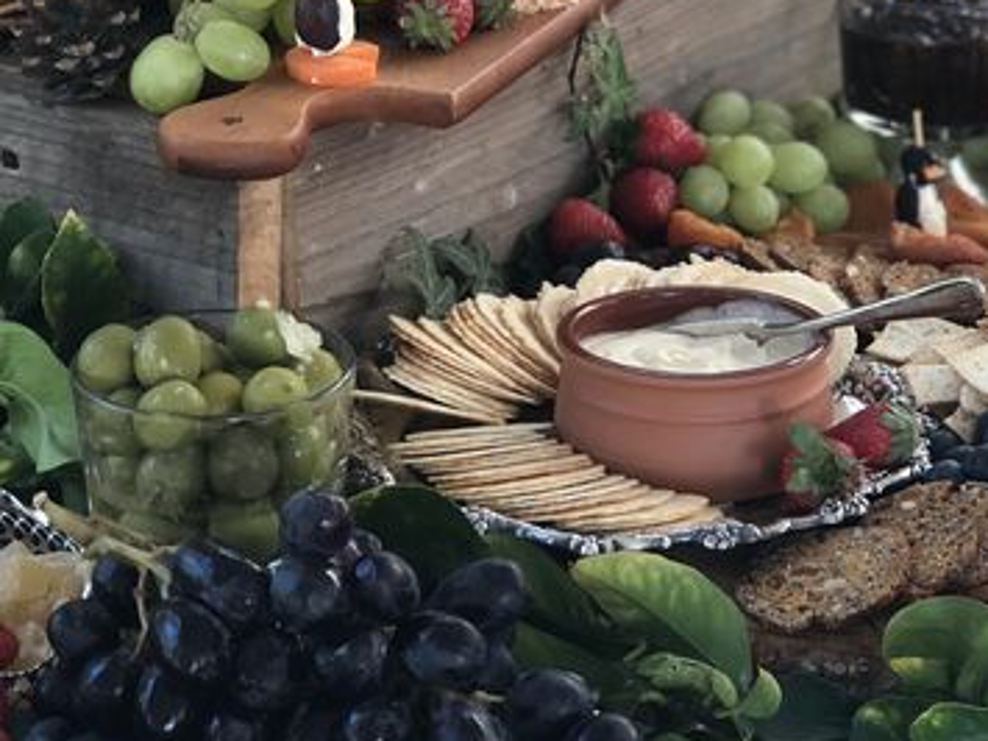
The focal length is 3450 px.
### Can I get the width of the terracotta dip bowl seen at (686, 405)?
11 cm.

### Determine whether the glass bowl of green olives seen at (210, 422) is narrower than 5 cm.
No.

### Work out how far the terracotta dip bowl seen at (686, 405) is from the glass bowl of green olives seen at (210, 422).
20 cm.

